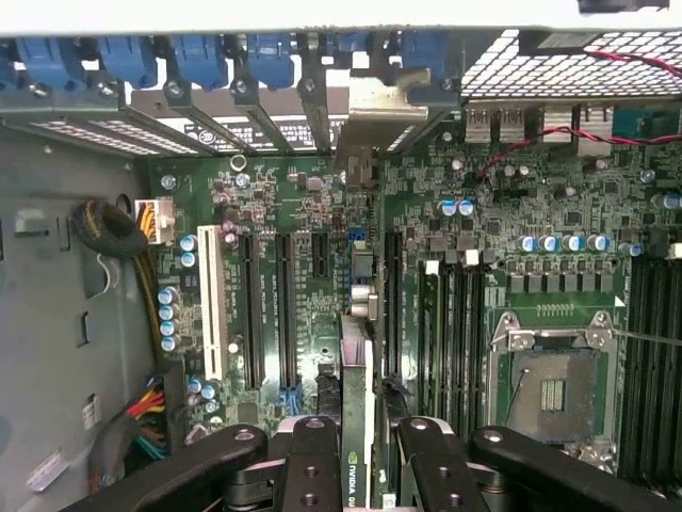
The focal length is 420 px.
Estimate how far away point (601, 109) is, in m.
0.20
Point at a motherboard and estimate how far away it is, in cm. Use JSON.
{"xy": [455, 288], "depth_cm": 24.0}
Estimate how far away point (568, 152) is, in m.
0.21
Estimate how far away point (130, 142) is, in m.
0.18
